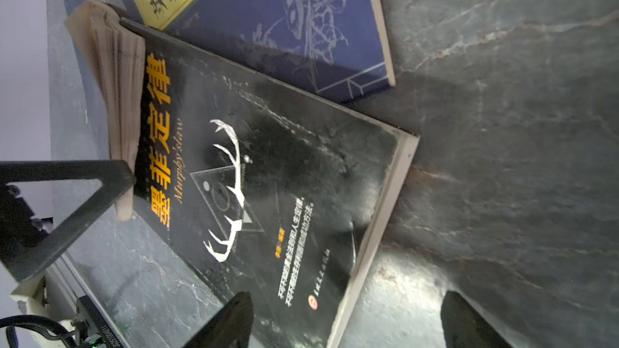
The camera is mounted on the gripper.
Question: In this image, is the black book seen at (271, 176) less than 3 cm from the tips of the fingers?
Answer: Nope

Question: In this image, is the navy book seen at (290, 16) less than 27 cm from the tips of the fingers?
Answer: Yep

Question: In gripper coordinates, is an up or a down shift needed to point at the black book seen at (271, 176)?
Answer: Up

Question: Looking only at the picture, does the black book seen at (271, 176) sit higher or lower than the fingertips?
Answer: Higher

